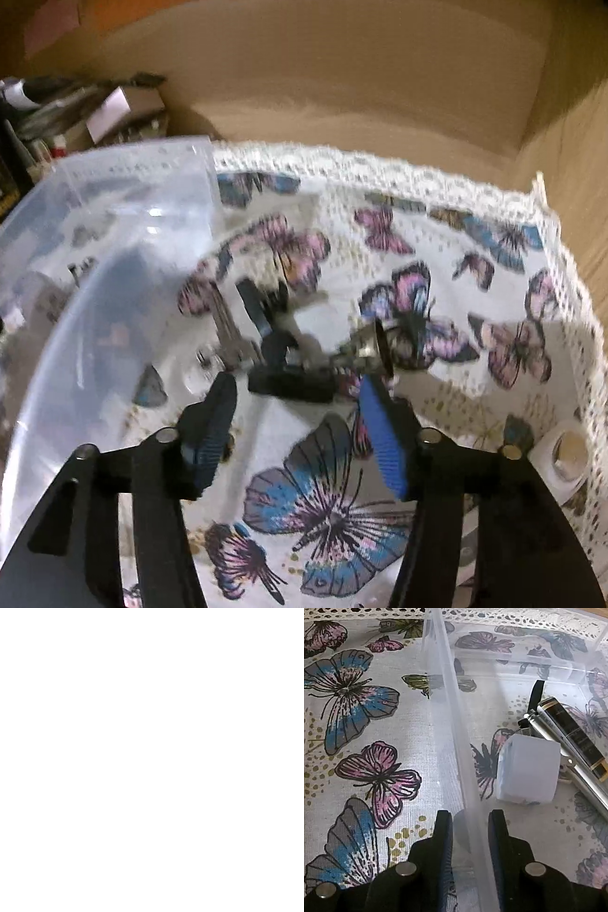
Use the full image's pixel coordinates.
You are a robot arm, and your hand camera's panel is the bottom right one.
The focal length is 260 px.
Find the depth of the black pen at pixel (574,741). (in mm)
That's 185 mm.

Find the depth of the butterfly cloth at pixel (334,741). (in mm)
That's 160 mm.

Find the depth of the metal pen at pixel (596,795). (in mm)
That's 170 mm.

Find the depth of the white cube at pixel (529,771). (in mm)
That's 141 mm.

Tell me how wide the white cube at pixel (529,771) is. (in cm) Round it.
About 3 cm.

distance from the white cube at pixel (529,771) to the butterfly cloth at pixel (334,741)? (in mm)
I get 126 mm.

